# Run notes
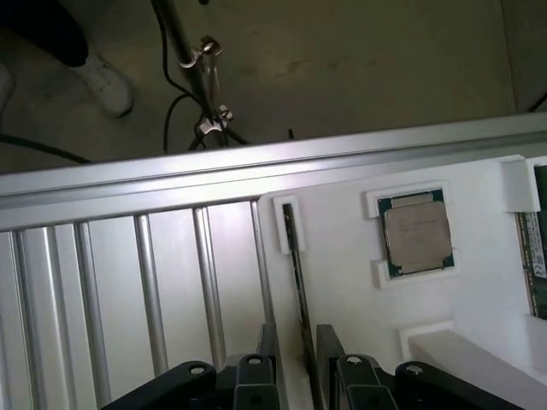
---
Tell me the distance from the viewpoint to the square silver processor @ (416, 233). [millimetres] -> I'd estimate 219 millimeters.
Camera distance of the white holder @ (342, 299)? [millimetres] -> It's 225 millimeters away.
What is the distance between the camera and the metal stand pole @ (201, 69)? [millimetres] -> It's about 434 millimeters away.
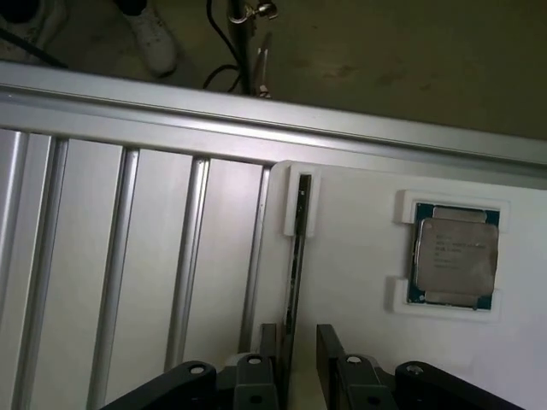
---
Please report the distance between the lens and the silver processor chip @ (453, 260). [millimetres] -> Somewhere near 172 millimeters.
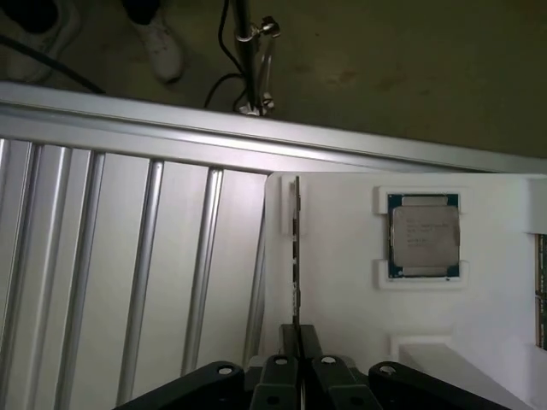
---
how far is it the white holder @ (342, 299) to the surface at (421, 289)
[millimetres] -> It's about 51 millimeters.
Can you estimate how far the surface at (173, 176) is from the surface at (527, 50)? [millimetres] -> Straight line: 1406 millimeters.
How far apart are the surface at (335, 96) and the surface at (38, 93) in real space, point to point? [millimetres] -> I'd say 984 millimeters.
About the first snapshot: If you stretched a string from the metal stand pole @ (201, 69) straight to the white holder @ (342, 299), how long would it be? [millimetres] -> About 349 millimeters apart.
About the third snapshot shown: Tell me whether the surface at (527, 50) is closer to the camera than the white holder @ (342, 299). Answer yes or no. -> no
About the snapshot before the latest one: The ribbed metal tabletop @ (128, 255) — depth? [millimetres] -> 186 millimeters or so.
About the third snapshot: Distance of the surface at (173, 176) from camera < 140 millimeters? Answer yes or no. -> no
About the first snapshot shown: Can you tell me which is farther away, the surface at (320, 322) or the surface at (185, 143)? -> Farther: the surface at (185, 143)
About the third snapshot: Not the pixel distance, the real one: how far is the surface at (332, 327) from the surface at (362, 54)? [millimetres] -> Approximately 1098 millimeters.
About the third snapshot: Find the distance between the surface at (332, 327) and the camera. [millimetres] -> The surface at (332, 327) sits about 215 millimeters away.
